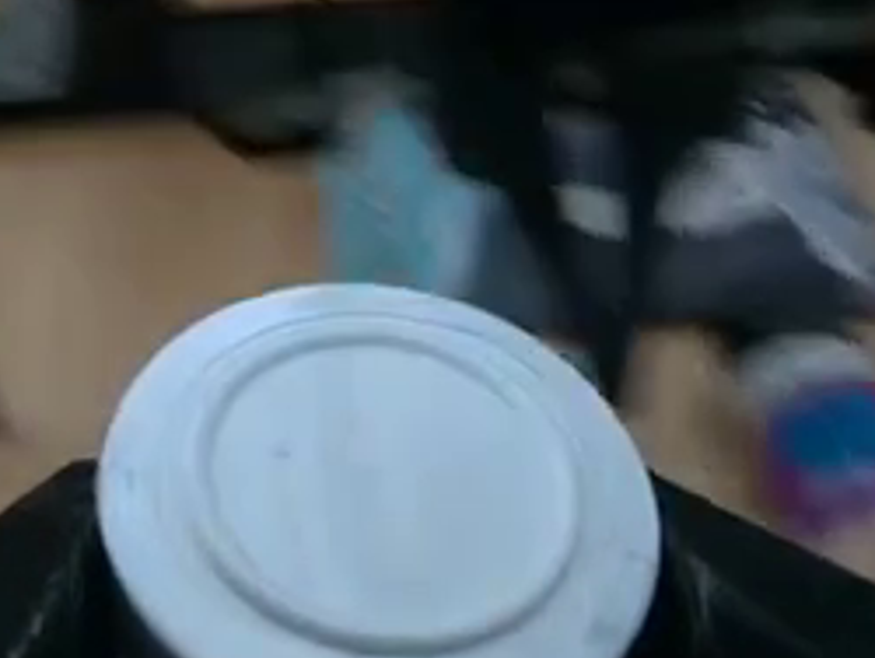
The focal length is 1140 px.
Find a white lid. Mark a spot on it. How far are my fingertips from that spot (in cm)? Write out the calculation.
Where the fingertips would meet: pixel (376, 520), depth: about 11.0 cm
White lid: pixel (383, 516), depth: about 8.6 cm
Ahead = object depth - fingertip depth = 8.6 - 11.0 = -2.4 cm
Right of the fingertips: about -0.2 cm
Down from the fingertips: about -0.4 cm
Total distance = sqrt(ahead^2 + right^2 + down^2) = sqrt((-2.4)^2 + (-0.2)^2 + (-0.4)^2) = 2.4 cm
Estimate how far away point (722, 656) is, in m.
0.080
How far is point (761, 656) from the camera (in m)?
0.075
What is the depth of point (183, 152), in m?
0.533
